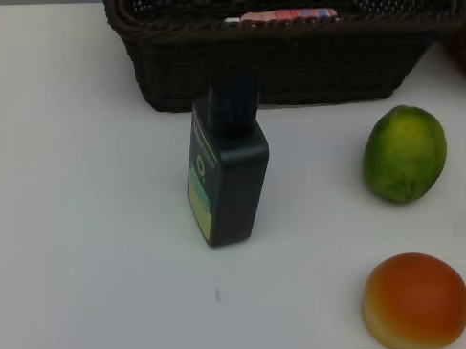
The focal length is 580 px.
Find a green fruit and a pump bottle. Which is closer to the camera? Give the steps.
Green fruit: at (404, 153), depth ≈ 42.6 cm
Pump bottle: at (229, 171), depth ≈ 35.6 cm
Depths: 35.6 < 42.6
Closer to the camera: pump bottle
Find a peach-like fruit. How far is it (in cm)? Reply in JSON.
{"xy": [413, 303], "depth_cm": 35.3}
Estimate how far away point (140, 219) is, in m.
0.452
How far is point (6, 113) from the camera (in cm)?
52.1
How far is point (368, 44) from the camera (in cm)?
46.6
